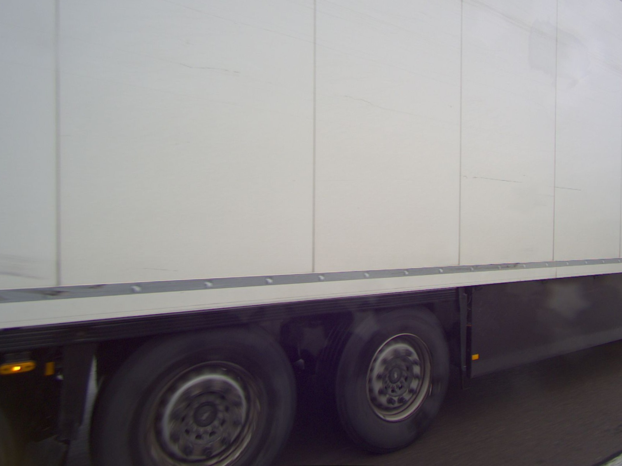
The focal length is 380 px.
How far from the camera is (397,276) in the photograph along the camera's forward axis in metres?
2.48

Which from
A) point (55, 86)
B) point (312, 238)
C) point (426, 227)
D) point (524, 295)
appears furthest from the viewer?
point (524, 295)

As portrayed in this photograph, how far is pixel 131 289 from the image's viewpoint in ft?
5.97

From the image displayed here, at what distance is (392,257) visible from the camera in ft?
7.90

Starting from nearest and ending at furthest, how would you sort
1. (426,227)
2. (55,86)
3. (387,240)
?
(55,86)
(387,240)
(426,227)

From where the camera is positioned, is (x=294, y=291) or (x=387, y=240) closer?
(x=294, y=291)

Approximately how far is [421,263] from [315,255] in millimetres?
843

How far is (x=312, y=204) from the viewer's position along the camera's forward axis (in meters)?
2.22

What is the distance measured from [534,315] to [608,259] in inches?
61.0

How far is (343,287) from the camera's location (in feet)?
7.61

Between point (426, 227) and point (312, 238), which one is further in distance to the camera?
point (426, 227)

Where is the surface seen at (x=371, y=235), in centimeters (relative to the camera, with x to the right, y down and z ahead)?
(39, 1, 243)

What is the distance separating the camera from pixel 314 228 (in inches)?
86.6

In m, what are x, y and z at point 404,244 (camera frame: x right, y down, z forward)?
(0.63, 0.07, 2.55)

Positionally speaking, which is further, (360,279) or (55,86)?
(360,279)

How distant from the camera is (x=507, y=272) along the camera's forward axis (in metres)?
3.01

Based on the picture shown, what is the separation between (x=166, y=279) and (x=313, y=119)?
45.0 inches

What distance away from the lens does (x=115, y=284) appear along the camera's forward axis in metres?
1.79

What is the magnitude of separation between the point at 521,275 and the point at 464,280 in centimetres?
58

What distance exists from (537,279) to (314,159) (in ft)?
7.39

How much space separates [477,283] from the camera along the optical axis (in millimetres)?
2906

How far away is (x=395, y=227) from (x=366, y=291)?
1.44 ft

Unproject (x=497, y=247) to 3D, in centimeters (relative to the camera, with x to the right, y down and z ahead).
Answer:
(153, 12, 303)
